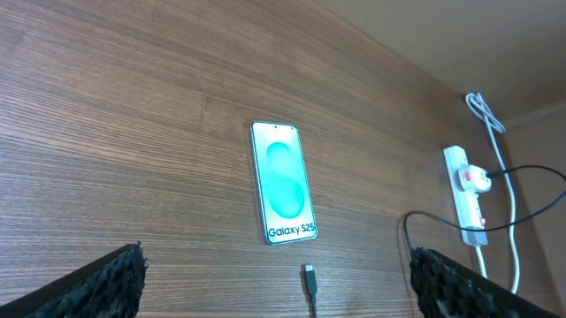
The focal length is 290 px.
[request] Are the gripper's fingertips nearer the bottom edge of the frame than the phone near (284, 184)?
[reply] yes
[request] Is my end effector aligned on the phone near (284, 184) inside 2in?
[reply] no
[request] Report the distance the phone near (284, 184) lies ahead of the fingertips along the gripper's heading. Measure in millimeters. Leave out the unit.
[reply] 222
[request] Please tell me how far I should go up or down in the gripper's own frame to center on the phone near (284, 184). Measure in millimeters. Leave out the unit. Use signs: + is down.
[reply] 103
